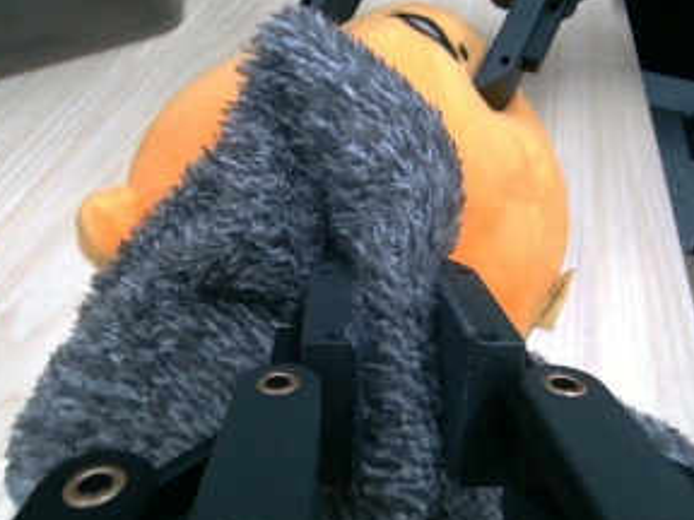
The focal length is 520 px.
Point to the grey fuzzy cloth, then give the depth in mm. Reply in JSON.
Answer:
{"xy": [314, 181], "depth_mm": 94}

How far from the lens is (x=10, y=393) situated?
6.88 inches

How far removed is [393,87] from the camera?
9.6 cm

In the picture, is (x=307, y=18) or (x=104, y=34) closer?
(x=307, y=18)

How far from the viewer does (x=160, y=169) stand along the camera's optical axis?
0.439 ft

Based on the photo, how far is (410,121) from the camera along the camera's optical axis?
0.312 ft

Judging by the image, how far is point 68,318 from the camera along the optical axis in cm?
19.4

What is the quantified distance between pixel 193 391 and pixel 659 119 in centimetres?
164.3

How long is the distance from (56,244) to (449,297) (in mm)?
189

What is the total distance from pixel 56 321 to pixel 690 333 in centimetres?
24.0

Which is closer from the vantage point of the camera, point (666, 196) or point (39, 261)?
point (39, 261)

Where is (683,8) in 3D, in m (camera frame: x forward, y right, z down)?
(1.150, 0.737, -0.553)

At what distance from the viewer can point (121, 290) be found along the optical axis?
0.290 ft

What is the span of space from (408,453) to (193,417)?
34 millimetres

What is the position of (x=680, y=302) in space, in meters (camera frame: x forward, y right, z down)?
(0.210, 0.134, 0.017)

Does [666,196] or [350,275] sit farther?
[666,196]

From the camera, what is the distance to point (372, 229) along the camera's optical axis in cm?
8.9

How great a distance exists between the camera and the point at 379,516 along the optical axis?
0.252ft
